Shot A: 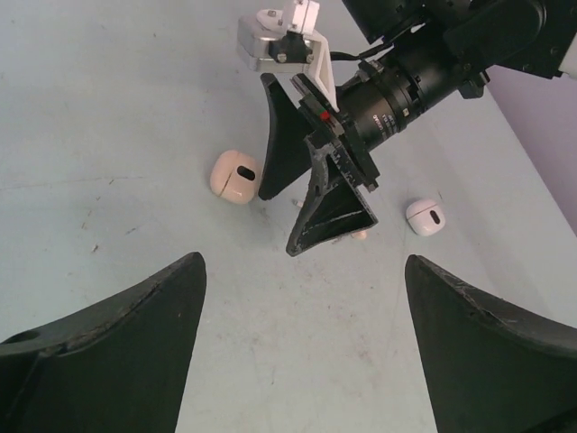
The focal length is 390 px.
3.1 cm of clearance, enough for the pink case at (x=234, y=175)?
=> no
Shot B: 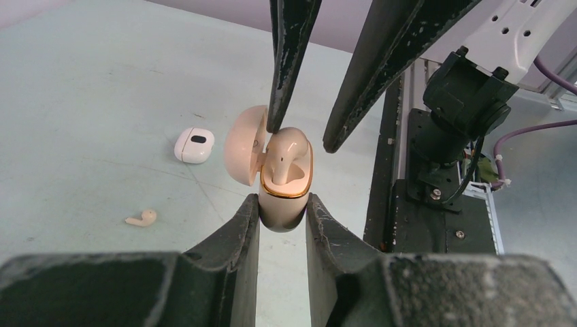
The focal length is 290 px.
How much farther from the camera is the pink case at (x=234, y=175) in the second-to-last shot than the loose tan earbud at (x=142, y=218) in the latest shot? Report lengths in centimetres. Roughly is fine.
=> 6 cm
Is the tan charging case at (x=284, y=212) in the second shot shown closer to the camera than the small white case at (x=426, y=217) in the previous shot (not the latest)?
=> yes
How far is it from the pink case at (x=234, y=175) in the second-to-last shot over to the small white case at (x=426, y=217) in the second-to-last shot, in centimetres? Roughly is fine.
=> 24 cm
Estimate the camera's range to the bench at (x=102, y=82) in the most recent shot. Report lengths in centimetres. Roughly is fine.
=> 46 cm
